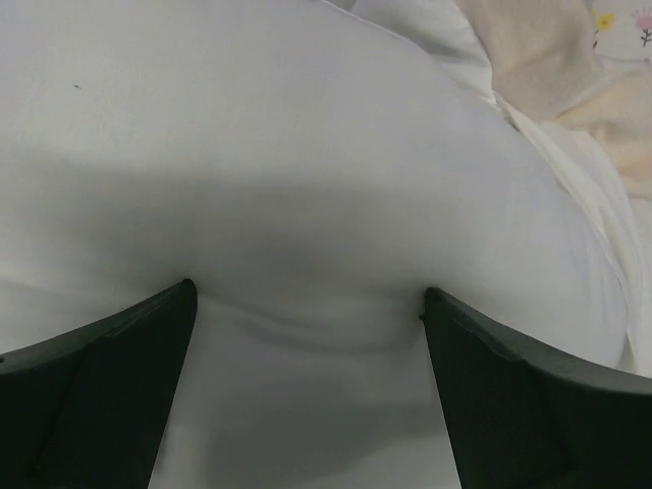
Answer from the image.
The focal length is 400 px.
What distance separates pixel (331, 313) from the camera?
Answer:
14.6 cm
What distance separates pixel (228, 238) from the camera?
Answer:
13.6 cm
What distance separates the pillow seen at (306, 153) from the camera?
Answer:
13.9 cm
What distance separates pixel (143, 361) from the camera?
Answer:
10.8 cm
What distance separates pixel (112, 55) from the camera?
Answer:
12.9 cm
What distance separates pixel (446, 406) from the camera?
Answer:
12.2 cm
